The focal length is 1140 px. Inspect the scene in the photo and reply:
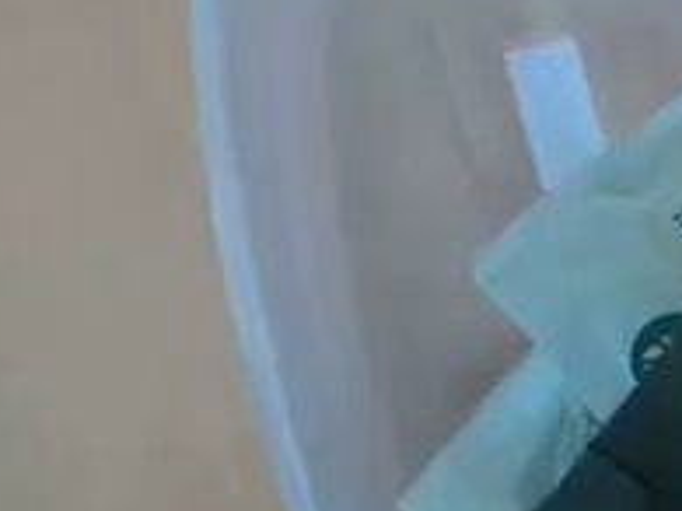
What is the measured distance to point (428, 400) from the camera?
16.0 centimetres

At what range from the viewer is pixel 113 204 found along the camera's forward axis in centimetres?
17.3

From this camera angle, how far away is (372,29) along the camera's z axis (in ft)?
0.574

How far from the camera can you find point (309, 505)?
0.530 ft

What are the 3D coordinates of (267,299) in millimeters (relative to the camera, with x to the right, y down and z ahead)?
(-9, 6, 169)

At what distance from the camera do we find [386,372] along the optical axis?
0.535 feet

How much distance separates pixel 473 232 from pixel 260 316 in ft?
0.106

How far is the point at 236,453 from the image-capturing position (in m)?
0.164

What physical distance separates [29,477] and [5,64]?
5.9cm

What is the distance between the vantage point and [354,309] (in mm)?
166

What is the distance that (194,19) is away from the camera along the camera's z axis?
180 millimetres

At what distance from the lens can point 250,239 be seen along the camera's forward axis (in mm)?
171

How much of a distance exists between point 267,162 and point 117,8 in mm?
33

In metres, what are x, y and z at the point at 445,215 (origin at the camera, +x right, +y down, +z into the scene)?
(0.015, -0.006, 0.165)

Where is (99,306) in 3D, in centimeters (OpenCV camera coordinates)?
(-3.2, 0.7, 17.0)

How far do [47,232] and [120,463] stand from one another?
0.034 m

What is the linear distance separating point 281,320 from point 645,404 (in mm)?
91
